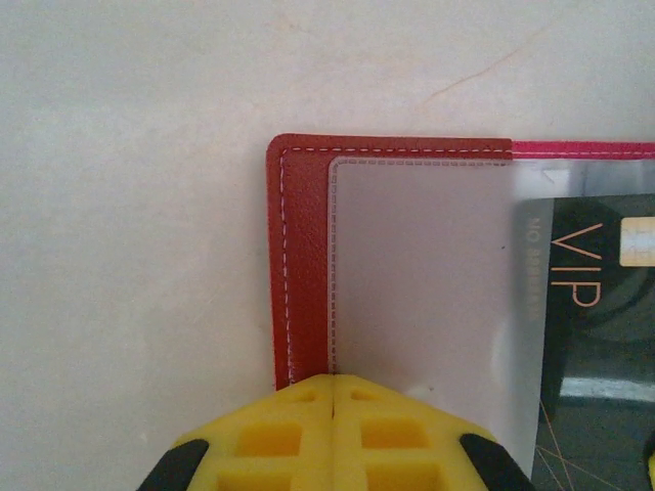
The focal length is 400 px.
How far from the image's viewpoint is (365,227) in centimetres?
9.0

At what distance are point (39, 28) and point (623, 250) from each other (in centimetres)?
13.5

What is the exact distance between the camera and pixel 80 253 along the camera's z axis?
3.33 inches

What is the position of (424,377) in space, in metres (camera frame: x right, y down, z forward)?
(0.023, 0.032, 0.096)

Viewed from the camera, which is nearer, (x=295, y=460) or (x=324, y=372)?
(x=295, y=460)

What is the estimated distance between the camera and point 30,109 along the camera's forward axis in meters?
0.081

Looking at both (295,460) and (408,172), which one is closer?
(295,460)

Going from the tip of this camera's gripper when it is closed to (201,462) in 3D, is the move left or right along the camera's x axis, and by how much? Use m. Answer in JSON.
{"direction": "left", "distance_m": 0.020}

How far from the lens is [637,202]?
0.303 ft

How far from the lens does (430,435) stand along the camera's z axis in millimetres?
64

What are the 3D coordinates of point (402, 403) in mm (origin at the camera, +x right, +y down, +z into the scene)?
(14, 29, 74)

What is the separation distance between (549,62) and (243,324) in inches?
3.81

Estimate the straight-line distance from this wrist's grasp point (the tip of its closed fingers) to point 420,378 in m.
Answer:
0.021

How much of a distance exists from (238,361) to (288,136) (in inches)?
2.04

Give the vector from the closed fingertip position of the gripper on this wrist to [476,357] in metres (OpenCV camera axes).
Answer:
(0.034, -0.008, 0.003)

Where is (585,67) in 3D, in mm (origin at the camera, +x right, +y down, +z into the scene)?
(64, -44, 99)

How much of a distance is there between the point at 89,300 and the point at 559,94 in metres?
0.120

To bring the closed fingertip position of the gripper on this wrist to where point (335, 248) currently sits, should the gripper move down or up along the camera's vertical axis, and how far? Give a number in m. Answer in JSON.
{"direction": "up", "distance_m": 0.034}

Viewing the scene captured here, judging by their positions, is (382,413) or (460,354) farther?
(460,354)

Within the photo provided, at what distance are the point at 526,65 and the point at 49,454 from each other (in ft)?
0.464

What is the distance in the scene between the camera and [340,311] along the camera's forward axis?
0.302 feet

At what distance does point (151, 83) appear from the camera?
0.275ft

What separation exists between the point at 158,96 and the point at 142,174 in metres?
0.017

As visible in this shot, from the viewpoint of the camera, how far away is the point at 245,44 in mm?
86

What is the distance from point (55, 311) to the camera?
0.085 meters
